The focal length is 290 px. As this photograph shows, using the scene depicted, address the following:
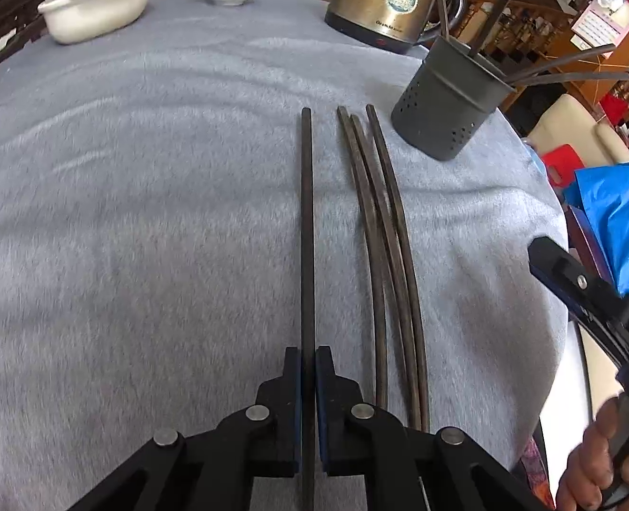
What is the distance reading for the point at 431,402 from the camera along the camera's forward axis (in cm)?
13.5

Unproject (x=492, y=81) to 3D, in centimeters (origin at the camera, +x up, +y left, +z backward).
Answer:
(13.2, -13.2, -15.8)

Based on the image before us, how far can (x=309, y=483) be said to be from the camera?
98mm

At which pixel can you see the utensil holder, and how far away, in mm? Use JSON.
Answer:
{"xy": [446, 105], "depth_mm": 195}

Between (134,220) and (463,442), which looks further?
(134,220)

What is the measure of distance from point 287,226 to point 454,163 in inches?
7.61

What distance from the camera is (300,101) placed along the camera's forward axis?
0.729 ft

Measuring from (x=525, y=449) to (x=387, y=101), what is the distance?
1.108ft

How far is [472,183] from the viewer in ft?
0.807

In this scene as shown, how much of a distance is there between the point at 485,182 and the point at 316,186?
19.5cm

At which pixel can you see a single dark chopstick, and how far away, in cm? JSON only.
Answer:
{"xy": [307, 219], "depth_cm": 16.3}

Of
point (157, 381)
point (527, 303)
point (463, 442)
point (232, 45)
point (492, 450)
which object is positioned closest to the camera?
point (463, 442)

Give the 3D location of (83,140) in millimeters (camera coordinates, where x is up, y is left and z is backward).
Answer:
(86, 161, -147)

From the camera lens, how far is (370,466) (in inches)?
2.25

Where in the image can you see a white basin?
(94, 10)

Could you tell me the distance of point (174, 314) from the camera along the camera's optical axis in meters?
0.119

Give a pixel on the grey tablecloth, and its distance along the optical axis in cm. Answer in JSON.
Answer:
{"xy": [112, 238], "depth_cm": 12.5}

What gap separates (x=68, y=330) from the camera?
0.317 feet

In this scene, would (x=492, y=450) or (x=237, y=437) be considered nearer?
(x=237, y=437)

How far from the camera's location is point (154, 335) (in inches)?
4.39
